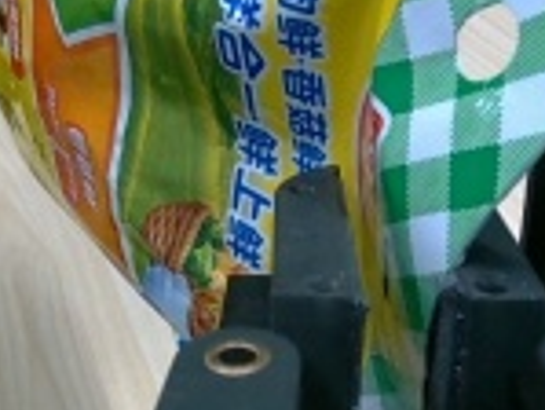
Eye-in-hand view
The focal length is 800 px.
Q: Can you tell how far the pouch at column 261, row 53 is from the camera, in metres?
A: Looking through the camera, the pouch at column 261, row 53 is about 0.095 metres away.
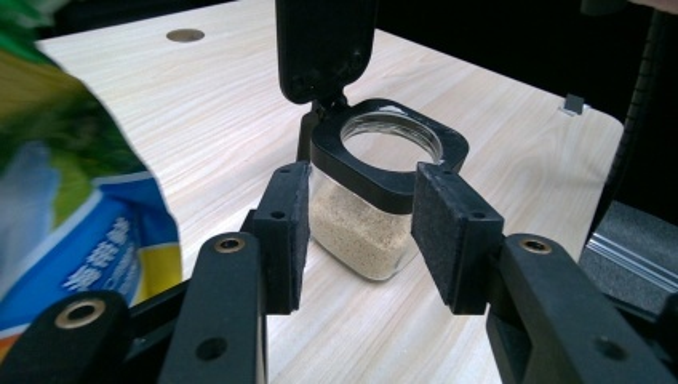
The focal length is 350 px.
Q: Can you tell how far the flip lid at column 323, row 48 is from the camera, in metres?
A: Looking through the camera, the flip lid at column 323, row 48 is about 0.189 metres away.
